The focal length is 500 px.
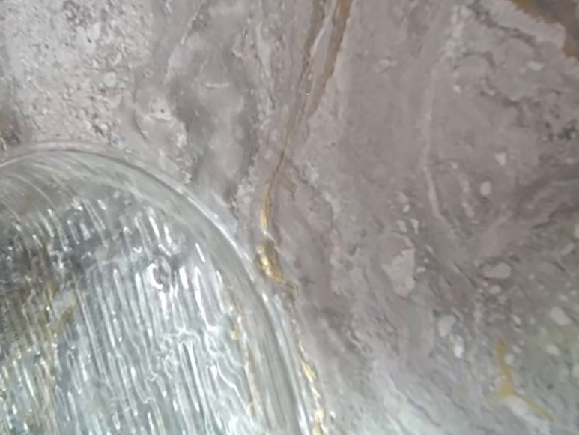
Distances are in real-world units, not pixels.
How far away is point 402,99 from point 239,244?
0.053m

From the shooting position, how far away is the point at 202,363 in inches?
5.68

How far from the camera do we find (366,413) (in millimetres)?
134

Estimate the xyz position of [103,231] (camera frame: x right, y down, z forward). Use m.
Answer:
(-0.055, 0.004, 0.145)

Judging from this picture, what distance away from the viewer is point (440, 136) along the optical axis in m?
0.117

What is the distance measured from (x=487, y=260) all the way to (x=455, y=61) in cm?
4.3

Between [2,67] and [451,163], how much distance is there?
12.8 centimetres

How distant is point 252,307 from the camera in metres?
0.137

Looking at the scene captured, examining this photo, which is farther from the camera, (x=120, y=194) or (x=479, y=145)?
(x=120, y=194)

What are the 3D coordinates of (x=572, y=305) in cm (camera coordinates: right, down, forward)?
(6.2, 1.8, 11.7)

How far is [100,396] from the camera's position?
0.511 feet

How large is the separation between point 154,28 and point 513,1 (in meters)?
0.085

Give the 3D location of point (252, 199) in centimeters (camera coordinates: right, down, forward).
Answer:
(-1.0, -0.5, 13.1)

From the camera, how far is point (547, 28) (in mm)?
108

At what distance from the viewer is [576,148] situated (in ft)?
0.365

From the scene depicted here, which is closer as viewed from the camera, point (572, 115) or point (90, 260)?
point (572, 115)

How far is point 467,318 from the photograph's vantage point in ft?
0.404

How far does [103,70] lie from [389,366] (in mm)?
106

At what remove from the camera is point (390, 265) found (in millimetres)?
125

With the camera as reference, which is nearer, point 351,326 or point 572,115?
point 572,115
